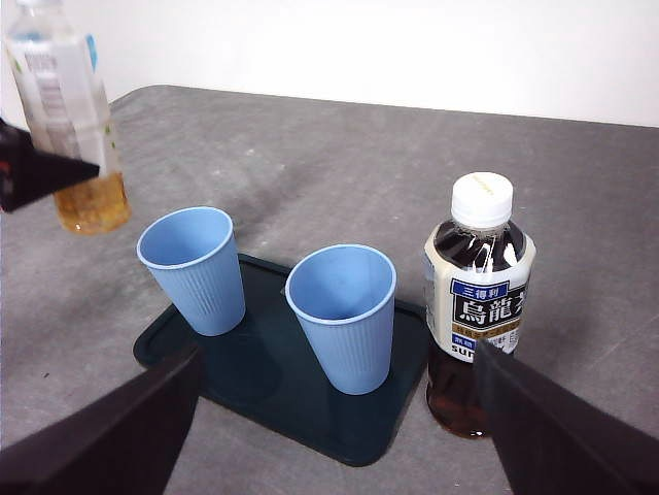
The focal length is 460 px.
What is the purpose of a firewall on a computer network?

A firewall monitors network traffic and blocks connections that its rules do not permit.

How far does the spot at pixel x=352, y=55 lie from the point of view of this shot? Answer in a sentence.

Seen from the camera, the spot at pixel x=352, y=55 lies at a depth of 30in.

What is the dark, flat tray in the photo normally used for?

It is normally used for holding or carrying items such as drinks and dishes.

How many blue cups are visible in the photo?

Two blue cups

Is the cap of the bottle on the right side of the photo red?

No, the cap of that bottle is white.

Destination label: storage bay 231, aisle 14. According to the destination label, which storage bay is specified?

The label specifies storage bay 231.

Depth difference? the spot at pixel x=174, y=22 vs. the tray @ x=258, y=371. Answer in a sentence.

Measured from the camera, the spot at pixel x=174, y=22 sits behind the tray @ x=258, y=371 by 18in.

what depth is the spot at pixel x=586, y=394 at
Answer in a sentence.

Along the camera's viewing axis, the spot at pixel x=586, y=394 is 14in out.

